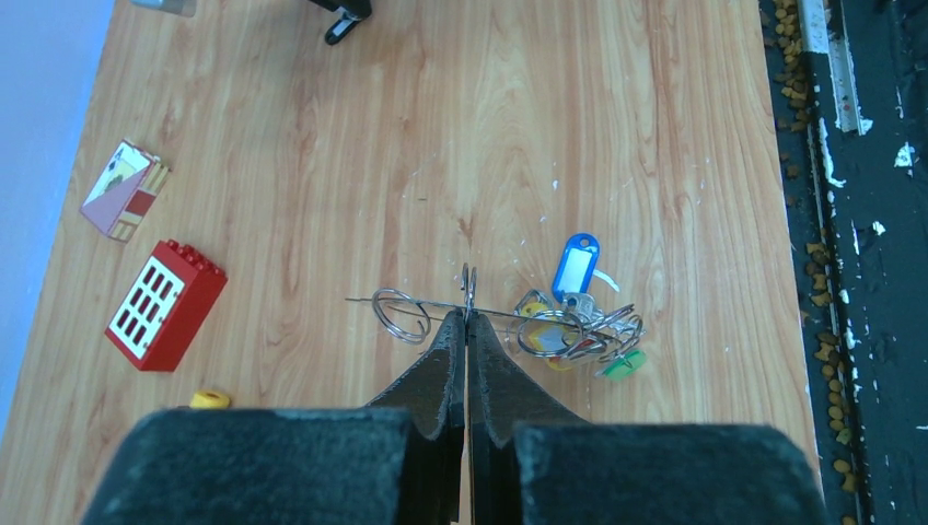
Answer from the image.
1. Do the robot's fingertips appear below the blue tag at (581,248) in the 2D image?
Yes.
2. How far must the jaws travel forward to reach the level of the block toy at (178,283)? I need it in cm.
Looks like 15.5 centimetres.
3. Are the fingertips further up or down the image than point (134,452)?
In the image, the fingertips appear further up.
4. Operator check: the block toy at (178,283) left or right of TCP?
Going by the photo, left.
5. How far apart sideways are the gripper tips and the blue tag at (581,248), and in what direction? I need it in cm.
Looks like 7.0 centimetres right.
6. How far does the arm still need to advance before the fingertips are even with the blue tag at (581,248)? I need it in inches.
Close to 4.6 inches.
